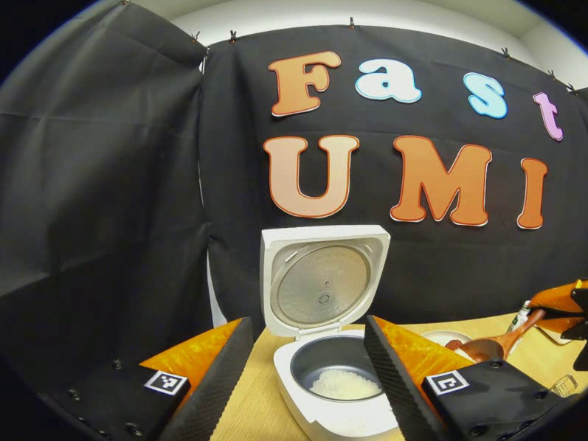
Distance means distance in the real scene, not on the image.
The Euclidean distance from the spot at pixel (293, 334) to the spot at pixel (182, 89) measures 41.4 inches.
The Euclidean distance from the spot at pixel (154, 320) to the spot at pixel (218, 192) measures 23.7 inches.
The Euclidean distance from the spot at pixel (381, 158) to the spot at pixel (294, 201) measures 13.5 inches.
From the lens, the spot at pixel (218, 192) is about 35.9 inches away.
From the lens, the spot at pixel (300, 250) is about 13.9 inches away.
The estimated depth of the spot at pixel (182, 89) from the camera is 30.1 inches.
